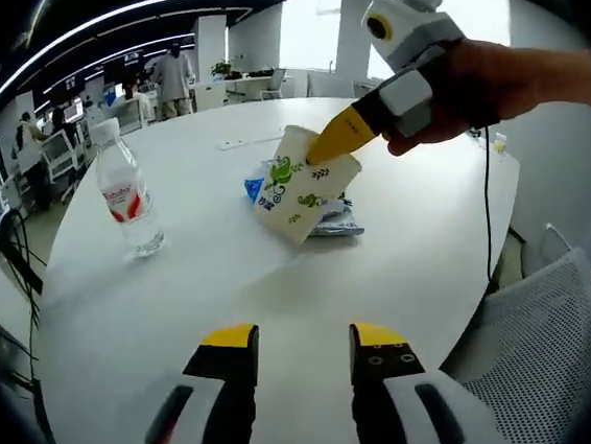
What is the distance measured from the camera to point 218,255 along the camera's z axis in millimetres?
254

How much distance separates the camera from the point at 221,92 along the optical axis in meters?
2.73

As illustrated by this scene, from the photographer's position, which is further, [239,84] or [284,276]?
[239,84]

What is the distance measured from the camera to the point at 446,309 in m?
0.20

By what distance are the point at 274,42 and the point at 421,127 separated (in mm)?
5302

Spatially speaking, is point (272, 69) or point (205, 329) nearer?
point (205, 329)

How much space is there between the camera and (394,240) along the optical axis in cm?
28.3

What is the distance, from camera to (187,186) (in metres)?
0.37

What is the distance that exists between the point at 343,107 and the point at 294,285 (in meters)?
1.05

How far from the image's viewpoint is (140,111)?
64.07 inches

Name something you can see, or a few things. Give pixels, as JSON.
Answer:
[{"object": "clear plastic water bottle", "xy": [125, 194]}]

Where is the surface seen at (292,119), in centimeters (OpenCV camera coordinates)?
(-1.2, -36.5, 72.8)

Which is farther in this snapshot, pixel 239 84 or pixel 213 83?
pixel 239 84

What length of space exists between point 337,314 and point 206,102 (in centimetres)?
334.1

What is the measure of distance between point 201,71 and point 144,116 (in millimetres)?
3523

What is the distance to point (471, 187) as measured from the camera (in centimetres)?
44.2

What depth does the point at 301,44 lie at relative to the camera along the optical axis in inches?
125.82

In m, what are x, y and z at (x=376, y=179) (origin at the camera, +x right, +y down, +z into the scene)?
(0.162, -0.087, 0.416)
